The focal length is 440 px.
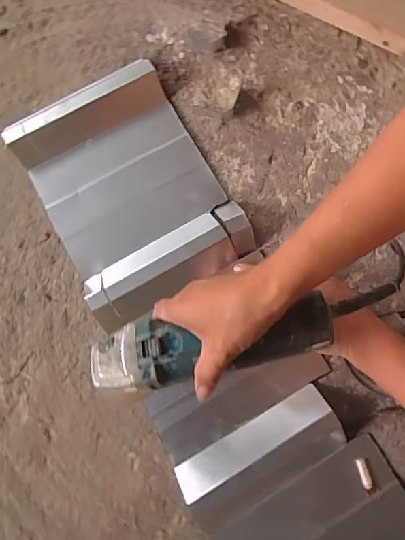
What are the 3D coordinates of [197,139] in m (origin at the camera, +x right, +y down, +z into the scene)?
(-0.007, -0.183, 0.601)

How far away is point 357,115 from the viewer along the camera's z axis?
23.49 inches

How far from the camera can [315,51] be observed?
616 mm

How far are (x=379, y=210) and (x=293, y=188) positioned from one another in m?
0.266

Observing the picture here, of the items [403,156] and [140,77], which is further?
[140,77]

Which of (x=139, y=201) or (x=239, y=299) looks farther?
(x=139, y=201)

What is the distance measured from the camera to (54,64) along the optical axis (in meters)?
0.626

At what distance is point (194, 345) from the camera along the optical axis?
1.394 ft

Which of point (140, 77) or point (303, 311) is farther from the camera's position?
point (140, 77)

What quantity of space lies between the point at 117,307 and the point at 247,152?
10.66 inches

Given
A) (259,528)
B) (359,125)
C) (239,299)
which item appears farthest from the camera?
(359,125)

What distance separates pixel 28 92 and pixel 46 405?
0.426m

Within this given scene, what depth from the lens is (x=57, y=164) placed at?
23.47 inches

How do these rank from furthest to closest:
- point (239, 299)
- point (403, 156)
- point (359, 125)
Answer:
point (359, 125) > point (239, 299) > point (403, 156)

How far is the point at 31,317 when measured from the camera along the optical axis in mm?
571

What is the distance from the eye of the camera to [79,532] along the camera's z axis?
536mm

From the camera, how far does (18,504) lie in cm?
54.5

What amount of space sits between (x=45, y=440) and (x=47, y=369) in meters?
0.081

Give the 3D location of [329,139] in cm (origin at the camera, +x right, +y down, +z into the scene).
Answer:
(17.7, -18.3, 59.5)

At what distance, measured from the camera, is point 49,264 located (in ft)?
1.905

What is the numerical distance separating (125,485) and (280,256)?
354mm

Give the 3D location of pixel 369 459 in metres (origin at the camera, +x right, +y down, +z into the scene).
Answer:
(0.202, 0.225, 0.543)

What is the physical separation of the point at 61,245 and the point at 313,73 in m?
0.429
